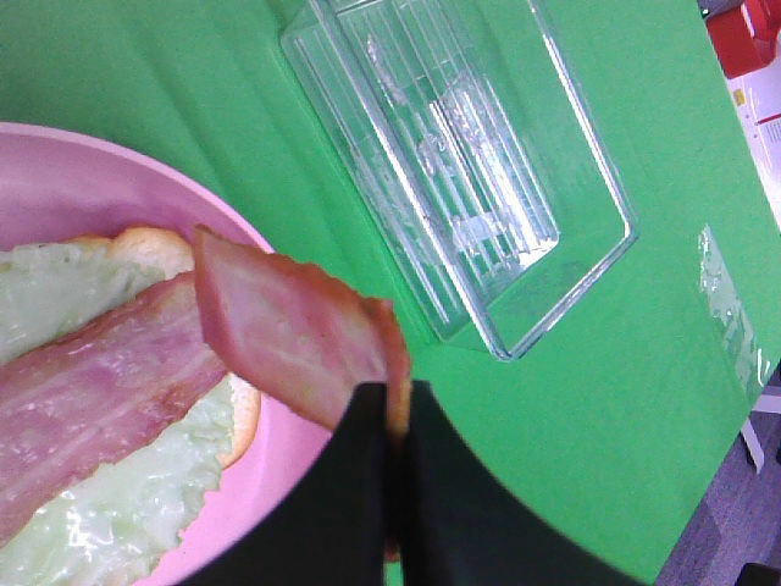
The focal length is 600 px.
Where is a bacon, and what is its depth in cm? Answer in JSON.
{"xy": [88, 397], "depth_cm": 19.5}
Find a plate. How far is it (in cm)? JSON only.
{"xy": [68, 183], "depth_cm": 21.1}
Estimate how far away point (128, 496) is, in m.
0.20
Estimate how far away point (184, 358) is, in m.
0.21
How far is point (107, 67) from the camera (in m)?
0.24
